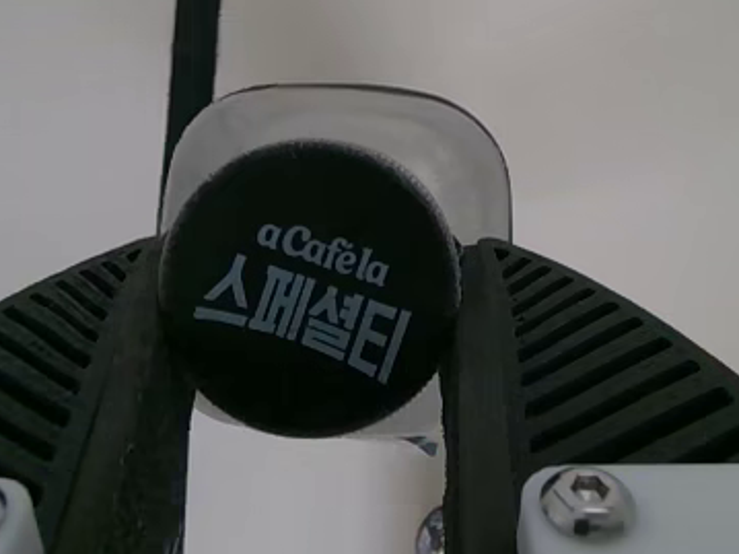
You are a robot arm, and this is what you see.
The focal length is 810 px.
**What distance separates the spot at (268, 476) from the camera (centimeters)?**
~34.1 centimeters

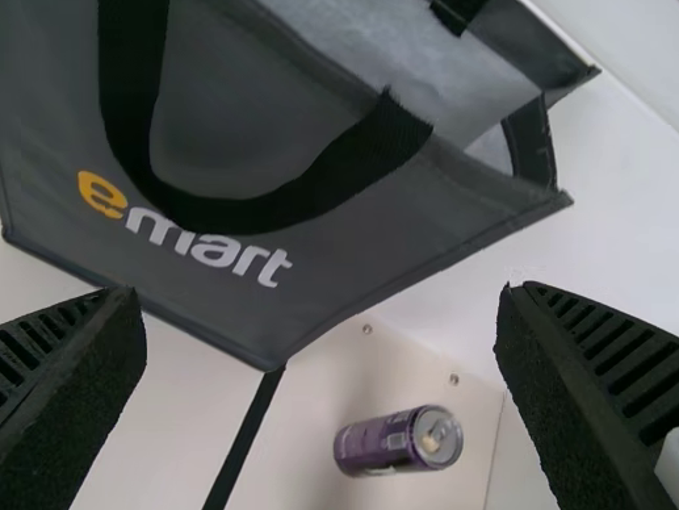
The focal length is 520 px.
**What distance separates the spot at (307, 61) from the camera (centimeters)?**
~21.7 centimeters

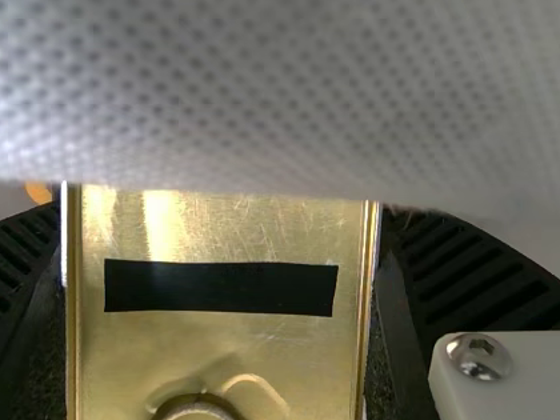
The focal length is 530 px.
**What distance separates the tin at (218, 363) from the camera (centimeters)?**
~9.9 centimeters

